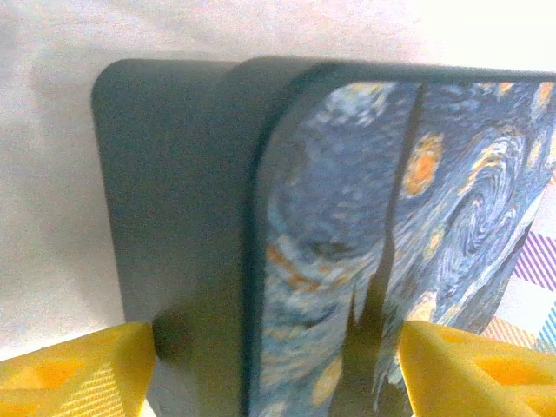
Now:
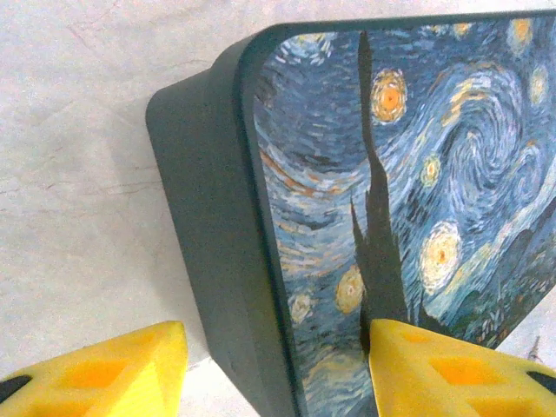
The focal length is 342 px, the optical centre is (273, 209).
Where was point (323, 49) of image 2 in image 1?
moved
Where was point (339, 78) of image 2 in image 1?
moved
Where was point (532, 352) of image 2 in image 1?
hidden
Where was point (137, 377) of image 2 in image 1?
on the gripper
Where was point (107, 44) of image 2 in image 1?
out of view
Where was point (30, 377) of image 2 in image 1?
on the gripper
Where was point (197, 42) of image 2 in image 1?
out of view
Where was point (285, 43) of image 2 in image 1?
moved
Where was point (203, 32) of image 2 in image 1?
out of view
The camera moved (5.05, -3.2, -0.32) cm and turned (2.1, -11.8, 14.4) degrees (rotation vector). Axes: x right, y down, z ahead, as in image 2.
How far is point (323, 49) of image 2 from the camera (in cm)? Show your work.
Same point in image 1: it moved, so can't triangulate
Depth by eye: about 6.2 cm
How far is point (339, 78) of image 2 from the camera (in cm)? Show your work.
Same point in image 1: it moved, so can't triangulate
Depth by eye: about 6.6 cm
